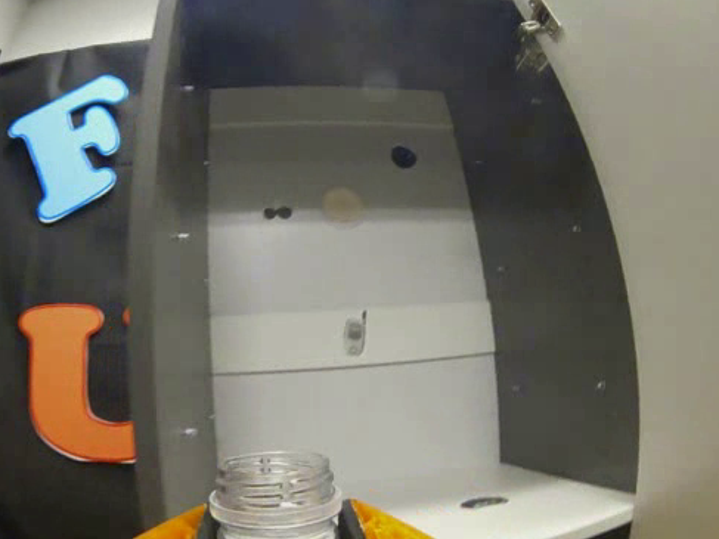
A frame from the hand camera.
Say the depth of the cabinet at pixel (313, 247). Around 54.9 cm.
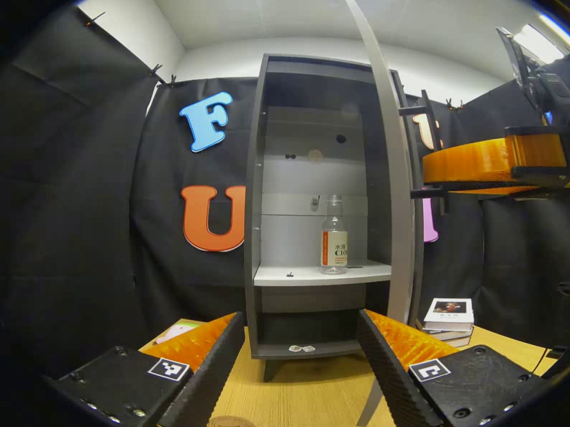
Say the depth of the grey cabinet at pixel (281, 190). Around 70.5 cm.
